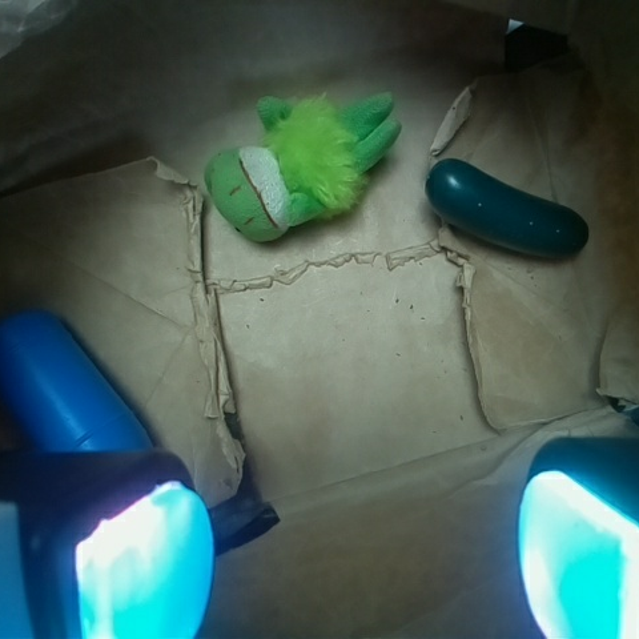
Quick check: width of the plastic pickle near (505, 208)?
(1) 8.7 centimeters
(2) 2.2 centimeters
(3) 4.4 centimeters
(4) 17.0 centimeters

(2)

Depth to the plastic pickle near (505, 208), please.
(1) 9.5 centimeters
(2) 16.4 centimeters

(2)

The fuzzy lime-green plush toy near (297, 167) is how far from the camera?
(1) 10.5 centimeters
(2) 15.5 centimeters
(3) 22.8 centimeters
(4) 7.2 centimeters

(2)

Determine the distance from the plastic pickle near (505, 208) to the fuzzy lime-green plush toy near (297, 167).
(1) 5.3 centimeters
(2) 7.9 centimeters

(2)

